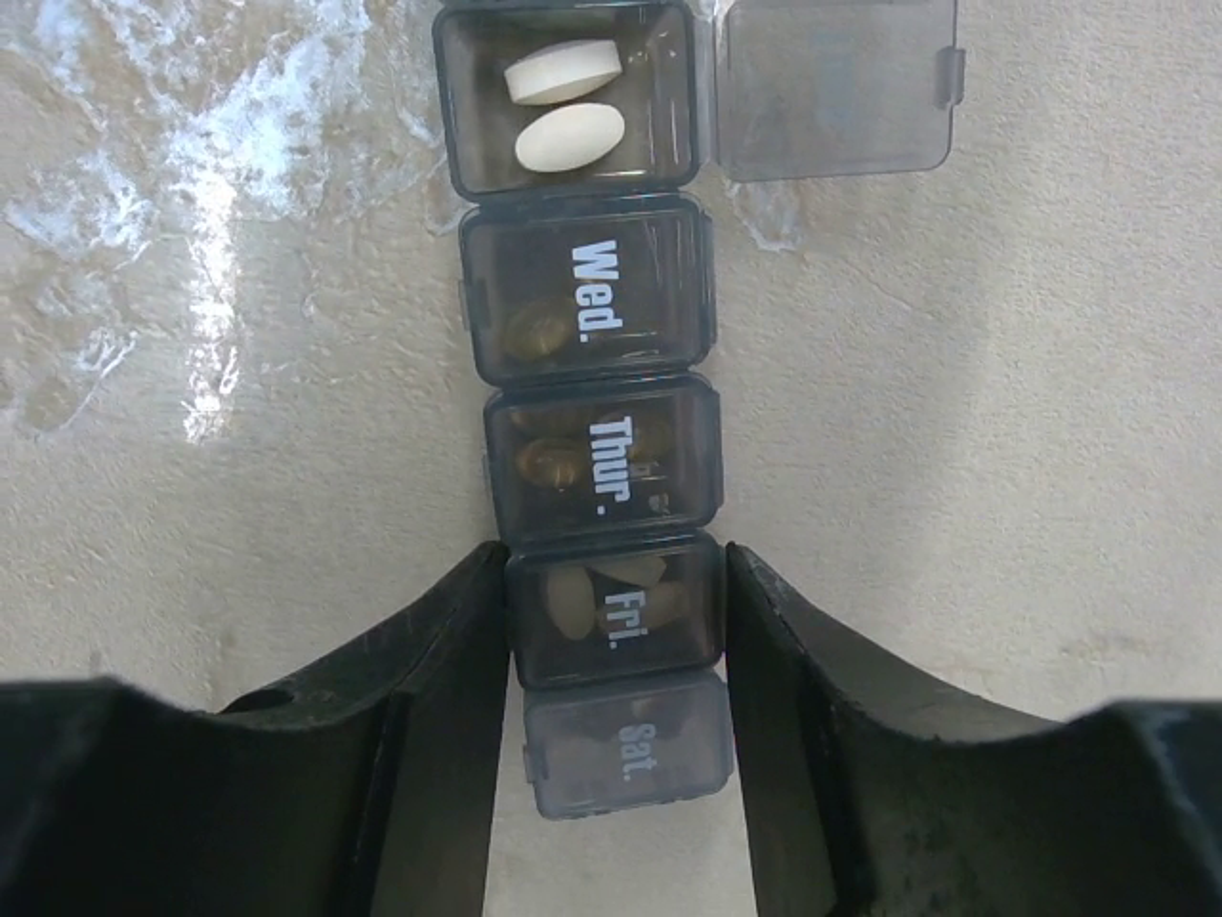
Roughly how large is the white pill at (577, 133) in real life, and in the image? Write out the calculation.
Physical size ≈ 1.7 cm
Opposite edges: (515, 155), (622, 119)
Apparent size = √((622 − 515)² + (155 − 119)²) = 113 px
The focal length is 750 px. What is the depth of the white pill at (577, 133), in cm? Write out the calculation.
Distance = focal length × physical size / apparent size = 750 × 1.7 / 113 = 11.3 cm
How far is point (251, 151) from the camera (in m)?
0.124
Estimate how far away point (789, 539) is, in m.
0.162
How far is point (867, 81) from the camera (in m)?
0.123
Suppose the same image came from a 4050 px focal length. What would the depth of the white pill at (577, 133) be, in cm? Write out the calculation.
Distance = focal length × physical size / apparent size = 4050 × 1.7 / 113 = 60.9 cm
